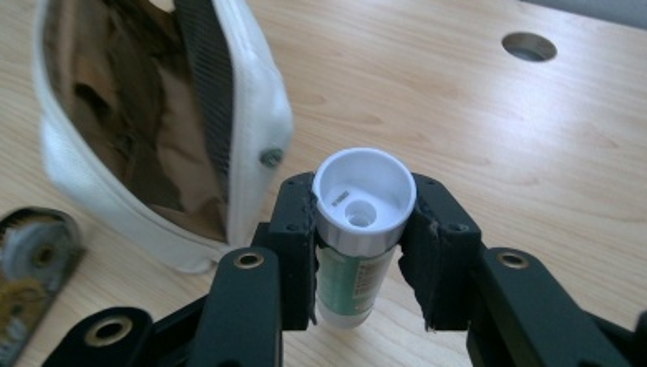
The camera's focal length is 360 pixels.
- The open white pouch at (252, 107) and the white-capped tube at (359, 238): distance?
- 0.082m
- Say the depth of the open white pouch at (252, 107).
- 0.146m
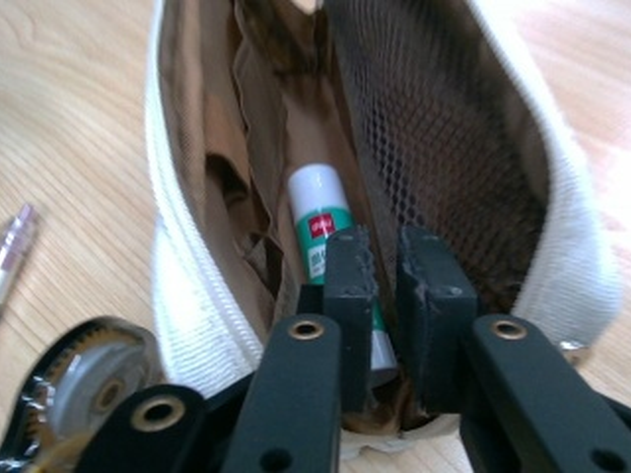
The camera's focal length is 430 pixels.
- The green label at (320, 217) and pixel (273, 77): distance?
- 0.101m
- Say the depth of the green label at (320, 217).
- 0.181m
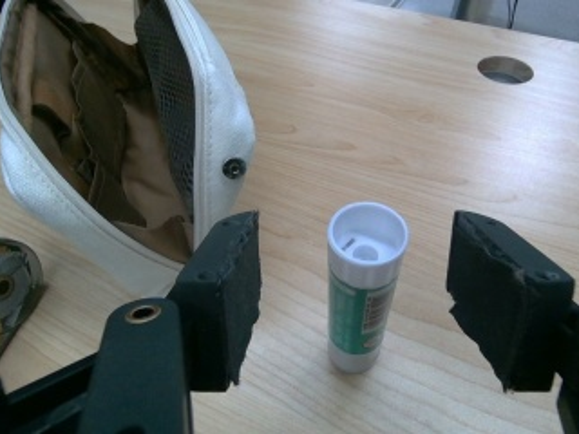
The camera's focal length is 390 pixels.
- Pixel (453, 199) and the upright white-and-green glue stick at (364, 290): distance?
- 0.155m
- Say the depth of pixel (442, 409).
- 0.172m
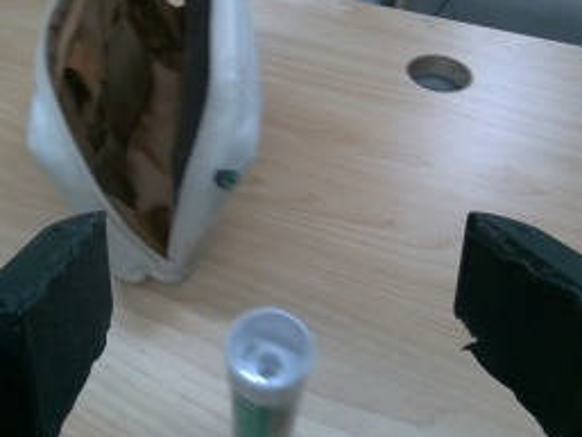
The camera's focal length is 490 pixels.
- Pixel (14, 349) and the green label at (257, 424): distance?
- 0.111m
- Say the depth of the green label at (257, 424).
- 0.159m
